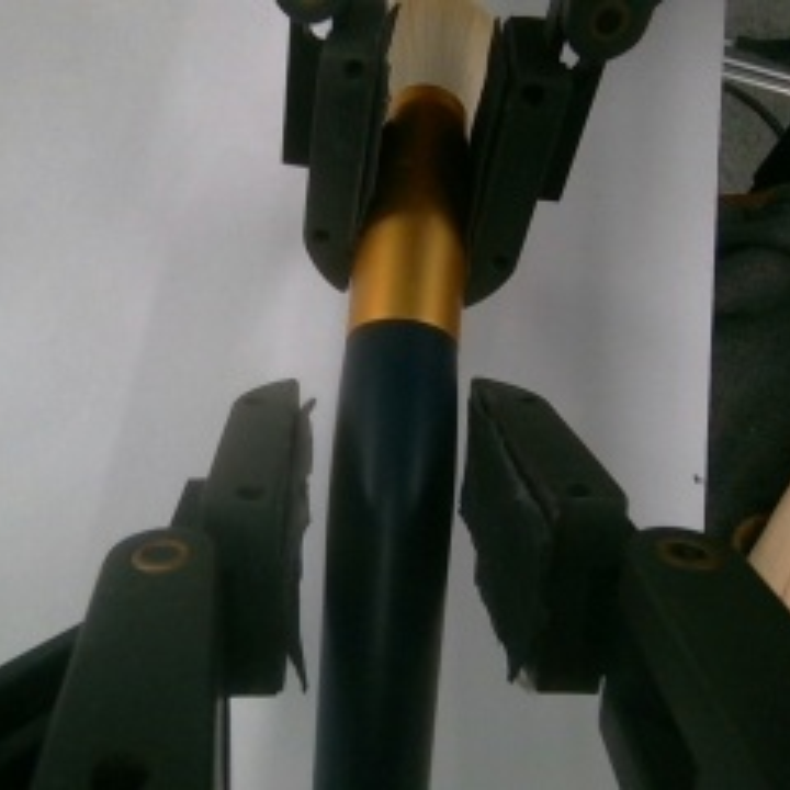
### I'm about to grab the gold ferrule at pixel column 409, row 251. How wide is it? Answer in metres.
0.012 metres.

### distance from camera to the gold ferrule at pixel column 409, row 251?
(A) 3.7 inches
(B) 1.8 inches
A

